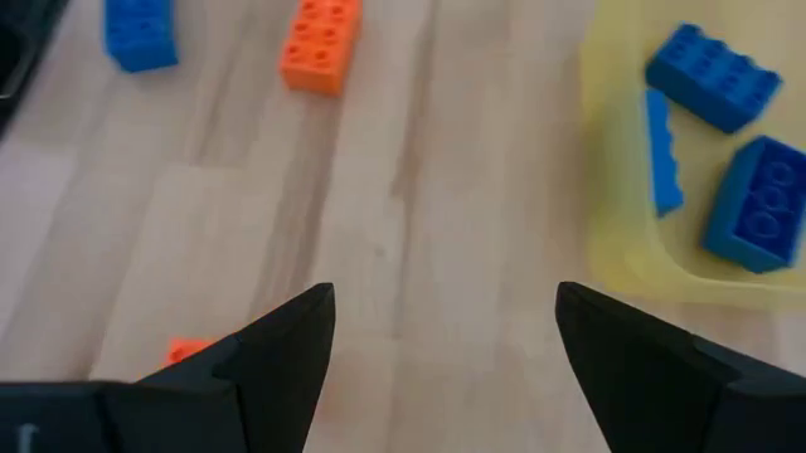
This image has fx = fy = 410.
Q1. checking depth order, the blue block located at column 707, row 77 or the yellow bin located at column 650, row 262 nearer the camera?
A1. The yellow bin

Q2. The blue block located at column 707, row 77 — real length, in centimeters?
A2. About 6.1 centimeters

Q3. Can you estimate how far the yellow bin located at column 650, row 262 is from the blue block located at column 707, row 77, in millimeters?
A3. About 139 millimeters

